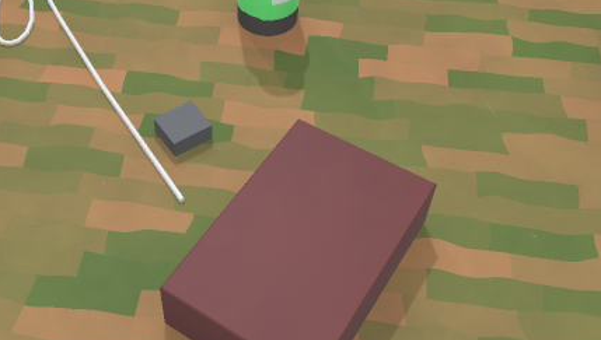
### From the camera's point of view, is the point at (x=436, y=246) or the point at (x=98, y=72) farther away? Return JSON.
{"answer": "point at (x=98, y=72)"}

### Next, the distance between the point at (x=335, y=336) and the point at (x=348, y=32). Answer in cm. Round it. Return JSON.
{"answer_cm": 26}

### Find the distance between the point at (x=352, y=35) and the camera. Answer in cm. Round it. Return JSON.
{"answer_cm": 56}

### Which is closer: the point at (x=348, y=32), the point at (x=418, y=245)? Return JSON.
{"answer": "point at (x=418, y=245)"}

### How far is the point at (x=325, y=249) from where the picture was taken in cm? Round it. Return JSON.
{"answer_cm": 40}

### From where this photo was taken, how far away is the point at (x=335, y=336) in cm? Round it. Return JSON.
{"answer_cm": 37}

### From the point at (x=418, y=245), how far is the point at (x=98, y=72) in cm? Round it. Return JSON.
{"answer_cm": 24}

